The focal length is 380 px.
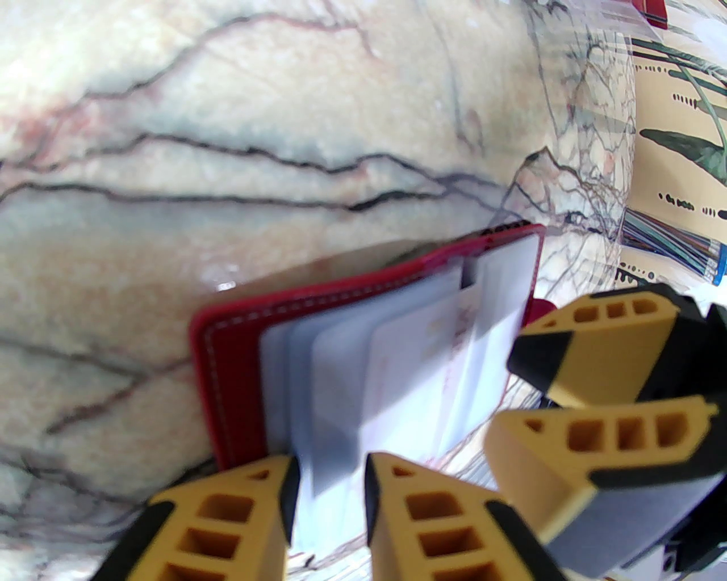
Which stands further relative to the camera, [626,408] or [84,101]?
[626,408]

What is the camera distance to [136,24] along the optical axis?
4.2cm

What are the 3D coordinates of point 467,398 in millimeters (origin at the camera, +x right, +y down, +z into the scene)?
(55, 48, 140)

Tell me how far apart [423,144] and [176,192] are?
63mm

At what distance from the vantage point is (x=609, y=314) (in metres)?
0.101

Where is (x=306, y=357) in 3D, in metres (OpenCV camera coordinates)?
(-0.004, 0.016, 0.076)

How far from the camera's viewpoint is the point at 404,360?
98mm

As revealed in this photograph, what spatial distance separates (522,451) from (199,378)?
0.242ft

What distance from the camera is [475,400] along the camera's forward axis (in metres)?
0.148

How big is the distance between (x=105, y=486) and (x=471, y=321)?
0.116 meters

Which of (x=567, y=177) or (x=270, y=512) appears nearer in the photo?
(x=270, y=512)

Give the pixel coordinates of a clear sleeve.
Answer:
[333,432]

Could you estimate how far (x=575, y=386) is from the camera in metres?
0.103

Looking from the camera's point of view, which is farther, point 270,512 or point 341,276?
point 341,276

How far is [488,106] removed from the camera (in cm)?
10.5

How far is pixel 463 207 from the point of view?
11.1 centimetres

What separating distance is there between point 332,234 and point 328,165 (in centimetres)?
1.5

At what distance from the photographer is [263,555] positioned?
4.9 centimetres
